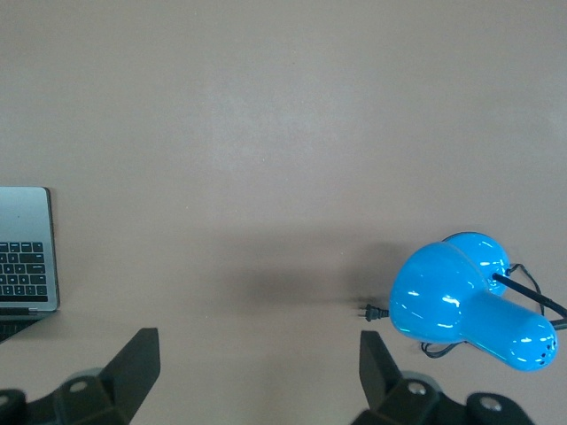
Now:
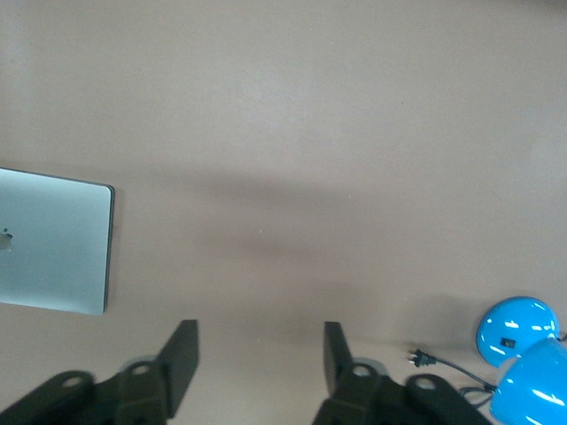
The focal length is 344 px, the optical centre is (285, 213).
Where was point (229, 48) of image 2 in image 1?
[127, 45]
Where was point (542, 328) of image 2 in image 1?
[491, 263]
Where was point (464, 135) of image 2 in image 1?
[361, 81]
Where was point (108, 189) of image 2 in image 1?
[44, 190]
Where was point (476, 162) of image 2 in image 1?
[379, 105]
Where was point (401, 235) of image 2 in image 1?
[323, 190]
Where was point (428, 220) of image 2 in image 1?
[346, 169]
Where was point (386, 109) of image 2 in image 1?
[280, 72]
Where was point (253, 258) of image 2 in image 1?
[186, 234]
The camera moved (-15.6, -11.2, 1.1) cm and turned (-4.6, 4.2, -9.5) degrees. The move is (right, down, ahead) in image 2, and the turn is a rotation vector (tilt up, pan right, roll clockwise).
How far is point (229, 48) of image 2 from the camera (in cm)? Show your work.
Match in image 1: (127, 45)
Lens distortion: small
Without the rotation = (127, 45) rotated by (4.6, -4.2, 9.5) degrees = (122, -26)
Parallax in x = 122 - 229 = -107 px
Pixels from centre = 122 - 285 = -163 px
Depth = (focal length · move right - pixels from centre · move ahead) / parallax = (344 · (-15.6) - (-163) · 1.1) / (-107) = (-5366.4 - (-179.3)) / (-107) = -5187.1 / (-107) = 48.5 cm
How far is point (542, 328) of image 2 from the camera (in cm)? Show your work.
Match in image 1: (491, 263)
Lens distortion: small
Without the rotation = (491, 263) rotated by (4.6, -4.2, 9.5) degrees = (448, 263)
Parallax in x = 448 - 542 = -94 px
Pixels from centre = 448 - 285 = 163 px
Depth = (focal length · move right - pixels from centre · move ahead) / parallax = (344 · (-15.6) - 163 · 1.1) / (-94) = (-5366.4 - 179.3) / (-94) = -5545.7 / (-94) = 59.0 cm
